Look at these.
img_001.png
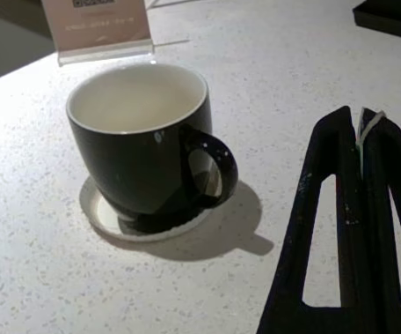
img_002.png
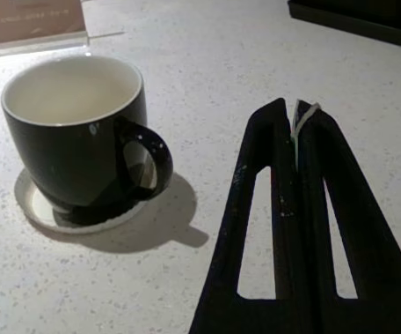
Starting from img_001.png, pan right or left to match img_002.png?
Right
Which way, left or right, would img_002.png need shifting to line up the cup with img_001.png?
Right
